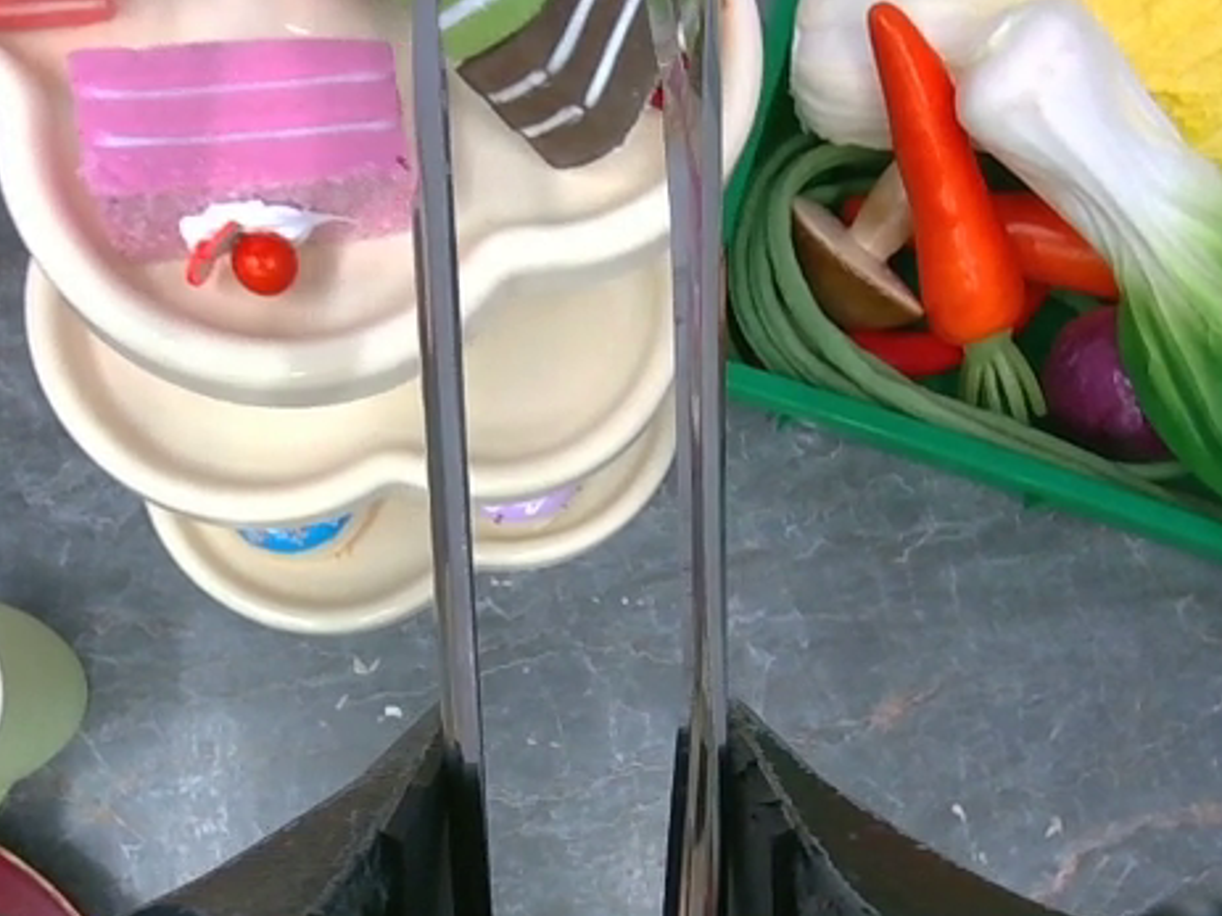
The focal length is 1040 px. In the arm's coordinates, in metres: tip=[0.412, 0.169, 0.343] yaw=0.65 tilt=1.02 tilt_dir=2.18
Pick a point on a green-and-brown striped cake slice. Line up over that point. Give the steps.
Green-and-brown striped cake slice: at (568, 43)
Going straight down, the gripper lands at: (545, 733)
Offset right in the picture ≈ -0.001 m
Offset up in the picture ≈ 0.140 m
Picture right, in the arm's axes = (cos(yaw), sin(yaw)) = (cos(0.65), sin(0.65)) = (0.796, 0.605)
Picture up, in the arm's axes = (-sin(yaw), cos(yaw)) = (-0.605, 0.796)
Move = offset right × picture right + offset up × picture up = -0.001 × (0.796, 0.605) + 0.140 × (-0.605, 0.796) = (-0.085, 0.111) m
Goal = tip + move = (0.412, 0.169) + (-0.085, 0.111) = (0.327, 0.280) m
Distance to move = √((-0.085)² + 0.111²) = 0.140 m
Already lined up (within 0.02 m)? 0.140 ≥ 0.02, so no
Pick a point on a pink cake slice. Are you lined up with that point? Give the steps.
Pink cake slice: at (241, 128)
Going straight down, the gripper lands at: (545, 733)
Offset right in the picture ≈ -0.067 m
Offset up in the picture ≈ 0.120 m
Picture right, in the arm's axes = (cos(yaw), sin(yaw)) = (cos(0.65), sin(0.65)) = (0.796, 0.605)
Picture up, in the arm's axes = (-sin(yaw), cos(yaw)) = (-0.605, 0.796)
Move = offset right × picture right + offset up × picture up = -0.067 × (0.796, 0.605) + 0.120 × (-0.605, 0.796) = (-0.126, 0.055) m
Goal = tip + move = (0.412, 0.169) + (-0.126, 0.055) = (0.286, 0.224) m
Distance to move = √((-0.126)² + 0.055²) = 0.137 m
Lined up (within 0.02 m)? 0.137 ≥ 0.02, so no
